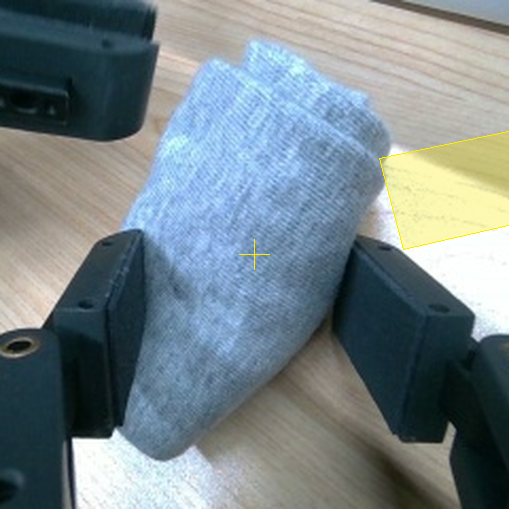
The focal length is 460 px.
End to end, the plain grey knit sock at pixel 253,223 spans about 7.5 cm.
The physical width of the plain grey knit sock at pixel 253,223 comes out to 4.2 cm.
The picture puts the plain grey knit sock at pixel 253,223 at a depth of 7.7 cm.
